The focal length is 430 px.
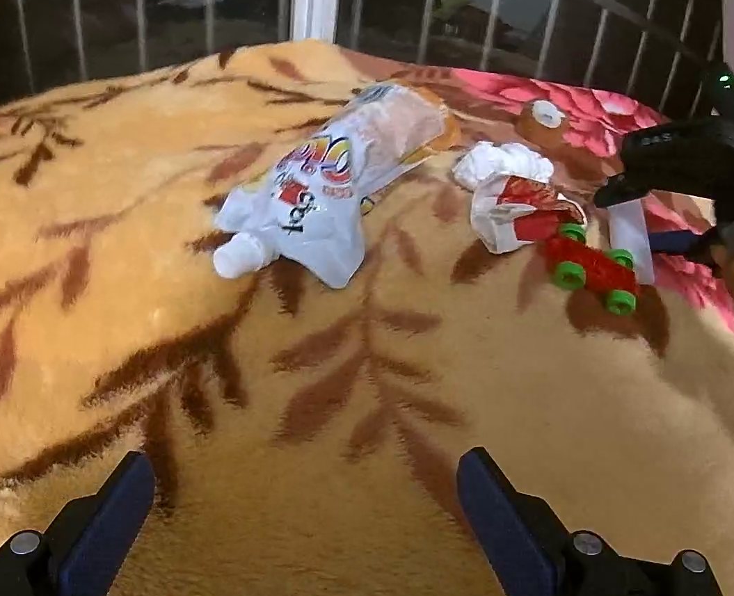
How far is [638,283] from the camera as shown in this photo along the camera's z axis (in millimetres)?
258

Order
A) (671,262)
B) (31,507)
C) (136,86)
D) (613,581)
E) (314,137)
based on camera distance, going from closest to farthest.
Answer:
(613,581)
(31,507)
(314,137)
(671,262)
(136,86)

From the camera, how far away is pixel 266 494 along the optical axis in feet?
0.375

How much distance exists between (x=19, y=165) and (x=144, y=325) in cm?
21.6

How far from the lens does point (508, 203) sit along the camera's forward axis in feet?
0.778

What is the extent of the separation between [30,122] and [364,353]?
39.6cm

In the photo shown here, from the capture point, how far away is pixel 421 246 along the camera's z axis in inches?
9.07

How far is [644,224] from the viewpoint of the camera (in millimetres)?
282

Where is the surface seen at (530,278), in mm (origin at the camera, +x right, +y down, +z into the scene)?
(94, -13, 234)

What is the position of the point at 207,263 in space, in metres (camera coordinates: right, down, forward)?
(-0.072, -0.017, 0.186)

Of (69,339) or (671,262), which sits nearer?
(69,339)

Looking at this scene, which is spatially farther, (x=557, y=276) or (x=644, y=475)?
(x=557, y=276)

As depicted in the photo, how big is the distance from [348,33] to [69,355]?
623mm

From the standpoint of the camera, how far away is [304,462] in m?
0.128

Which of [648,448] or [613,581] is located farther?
[648,448]

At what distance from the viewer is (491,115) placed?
0.439 meters

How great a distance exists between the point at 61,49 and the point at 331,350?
70.2cm

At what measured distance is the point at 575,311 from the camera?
8.81 inches

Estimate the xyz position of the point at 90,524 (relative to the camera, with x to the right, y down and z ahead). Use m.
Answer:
(-0.055, 0.046, 0.065)

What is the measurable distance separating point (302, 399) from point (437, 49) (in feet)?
2.147

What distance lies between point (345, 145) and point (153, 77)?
0.355 meters

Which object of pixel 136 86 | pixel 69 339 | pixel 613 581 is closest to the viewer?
pixel 613 581

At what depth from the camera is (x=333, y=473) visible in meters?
0.126
